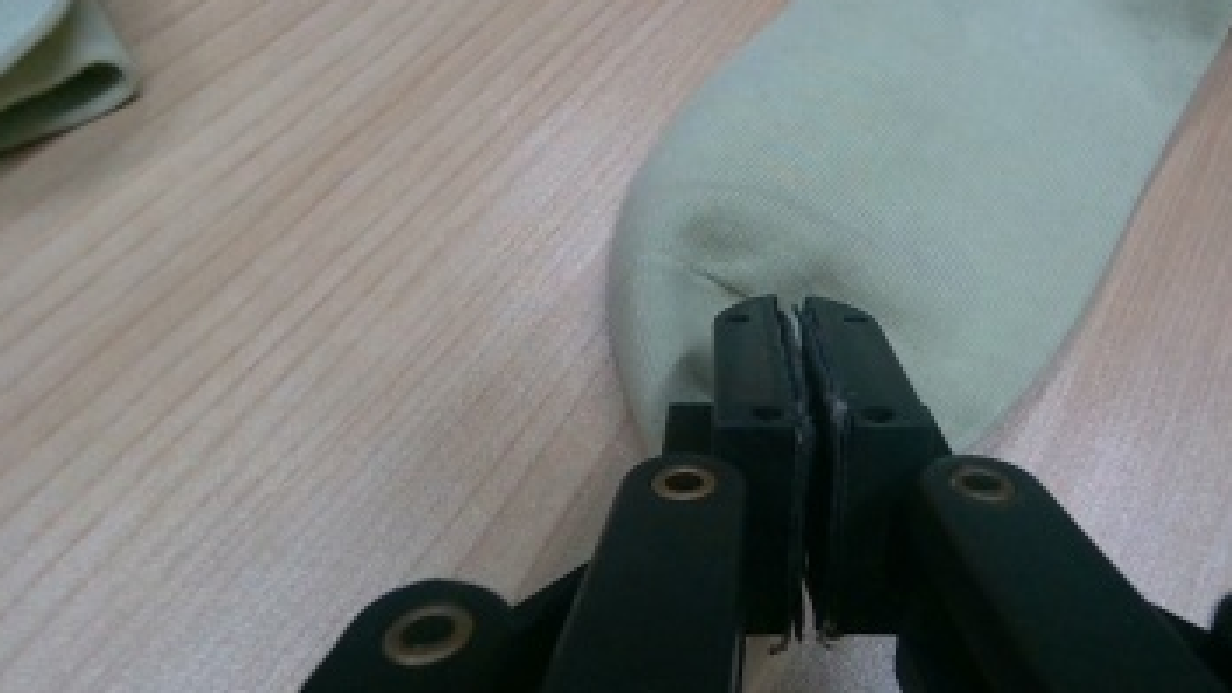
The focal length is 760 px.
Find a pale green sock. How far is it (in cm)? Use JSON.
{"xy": [901, 169], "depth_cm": 11.9}
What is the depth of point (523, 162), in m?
0.133
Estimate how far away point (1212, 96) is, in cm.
15.2
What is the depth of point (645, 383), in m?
0.101
